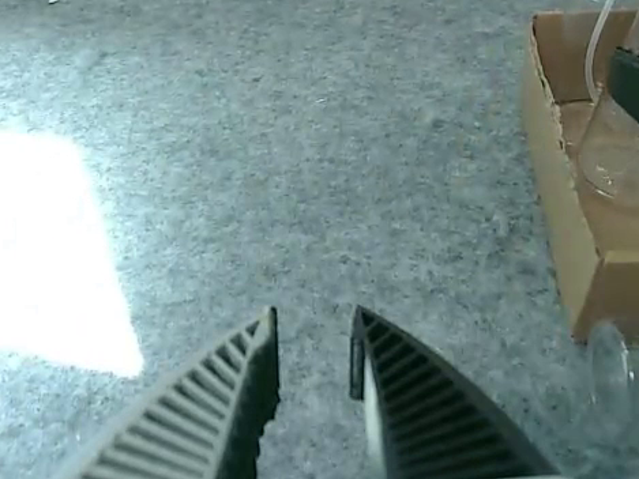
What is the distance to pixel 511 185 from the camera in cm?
29.8

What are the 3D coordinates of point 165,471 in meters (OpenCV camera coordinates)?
(-0.021, 0.031, 0.085)

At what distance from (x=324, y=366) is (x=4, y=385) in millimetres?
132

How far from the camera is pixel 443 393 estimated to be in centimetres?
10.0

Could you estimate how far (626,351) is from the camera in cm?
19.3

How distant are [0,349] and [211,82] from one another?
19.9 cm

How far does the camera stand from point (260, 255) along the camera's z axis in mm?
289

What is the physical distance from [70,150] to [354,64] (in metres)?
0.18

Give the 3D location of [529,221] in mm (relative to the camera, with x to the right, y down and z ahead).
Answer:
(98, -9, 282)

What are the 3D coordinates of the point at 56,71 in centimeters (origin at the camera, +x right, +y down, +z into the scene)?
(-17.5, -11.2, 41.5)

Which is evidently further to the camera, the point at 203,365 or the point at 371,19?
the point at 371,19

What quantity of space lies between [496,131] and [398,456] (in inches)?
10.52

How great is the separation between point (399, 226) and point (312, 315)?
6.2cm

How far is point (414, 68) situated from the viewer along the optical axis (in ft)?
1.22

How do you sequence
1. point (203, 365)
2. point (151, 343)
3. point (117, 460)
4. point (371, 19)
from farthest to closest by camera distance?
point (371, 19)
point (151, 343)
point (203, 365)
point (117, 460)

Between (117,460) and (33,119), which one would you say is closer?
(117,460)

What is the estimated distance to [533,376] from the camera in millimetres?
233

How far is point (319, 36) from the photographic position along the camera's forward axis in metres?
0.41

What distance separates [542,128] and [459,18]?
0.557ft

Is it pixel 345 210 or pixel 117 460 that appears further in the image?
pixel 345 210

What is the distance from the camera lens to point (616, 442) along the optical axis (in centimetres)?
21.4

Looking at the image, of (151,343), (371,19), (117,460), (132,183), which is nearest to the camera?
(117,460)

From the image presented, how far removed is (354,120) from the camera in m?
0.34
